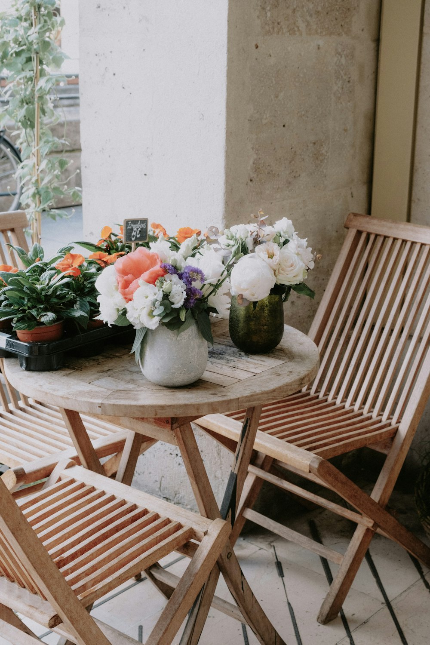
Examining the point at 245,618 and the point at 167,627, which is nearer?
the point at 167,627

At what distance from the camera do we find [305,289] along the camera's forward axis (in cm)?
196

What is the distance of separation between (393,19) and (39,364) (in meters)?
2.16

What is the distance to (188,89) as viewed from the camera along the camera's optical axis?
2.60 meters

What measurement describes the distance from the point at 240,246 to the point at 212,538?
0.75 metres

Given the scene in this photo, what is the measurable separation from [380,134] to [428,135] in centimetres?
22

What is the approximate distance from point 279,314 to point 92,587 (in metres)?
0.84

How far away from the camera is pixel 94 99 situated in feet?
9.61

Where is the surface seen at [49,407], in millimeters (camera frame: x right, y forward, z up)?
(-606, 2609, -311)

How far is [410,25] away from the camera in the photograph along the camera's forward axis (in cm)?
292

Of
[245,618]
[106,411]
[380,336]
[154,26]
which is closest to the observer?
[106,411]

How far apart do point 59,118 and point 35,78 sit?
388 mm

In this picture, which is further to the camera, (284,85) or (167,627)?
(284,85)

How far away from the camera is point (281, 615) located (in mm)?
2412

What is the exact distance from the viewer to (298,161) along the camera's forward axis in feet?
9.31

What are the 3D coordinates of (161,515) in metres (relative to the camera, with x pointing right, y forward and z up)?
(-0.14, 1.87, -0.51)

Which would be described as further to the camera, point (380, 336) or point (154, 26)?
point (380, 336)

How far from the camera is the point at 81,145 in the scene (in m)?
3.07

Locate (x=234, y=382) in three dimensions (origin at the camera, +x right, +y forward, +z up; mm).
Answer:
(48, 1771, -150)

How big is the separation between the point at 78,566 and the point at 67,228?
5032mm

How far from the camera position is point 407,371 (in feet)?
10.9

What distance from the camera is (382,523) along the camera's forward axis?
7.77 ft

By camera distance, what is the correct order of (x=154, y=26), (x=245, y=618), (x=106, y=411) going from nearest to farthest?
(x=106, y=411) < (x=245, y=618) < (x=154, y=26)
